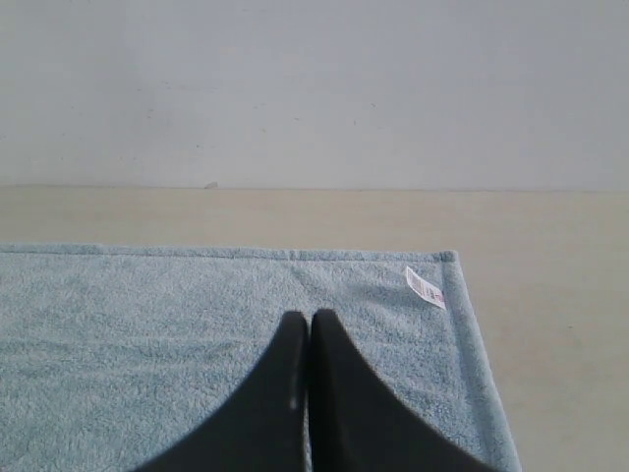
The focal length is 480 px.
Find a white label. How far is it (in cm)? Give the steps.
Pixel: (425, 289)
Edge pixels: (406, 276), (444, 303)
Size in pixels = √((444 − 406)² + (303 − 276)²) = 47 px
Physical size ≈ 4.9 cm
Depth = focal length × physical size / size in pixels = 480 × 4.9 / 47 = 50.0 cm
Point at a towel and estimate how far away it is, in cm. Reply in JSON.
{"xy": [128, 343], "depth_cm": 42.2}
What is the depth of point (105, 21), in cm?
61.4
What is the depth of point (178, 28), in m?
0.61
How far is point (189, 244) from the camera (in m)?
0.57
